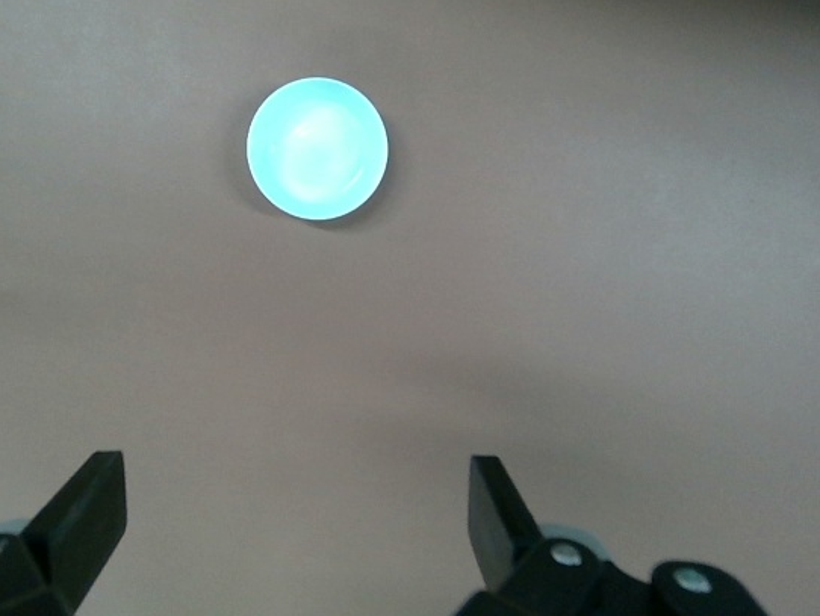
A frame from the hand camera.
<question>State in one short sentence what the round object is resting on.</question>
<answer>The round light-blue object is on a plain greyish-beige surface.</answer>
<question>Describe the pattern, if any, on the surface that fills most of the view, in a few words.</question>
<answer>Plain, with no distinct pattern</answer>
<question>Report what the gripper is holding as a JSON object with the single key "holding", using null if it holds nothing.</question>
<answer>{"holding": null}</answer>
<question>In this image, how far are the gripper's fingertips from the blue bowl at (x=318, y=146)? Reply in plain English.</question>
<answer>The gap from the gripper tips to the blue bowl at (x=318, y=146) is around 40.0 centimetres.</answer>
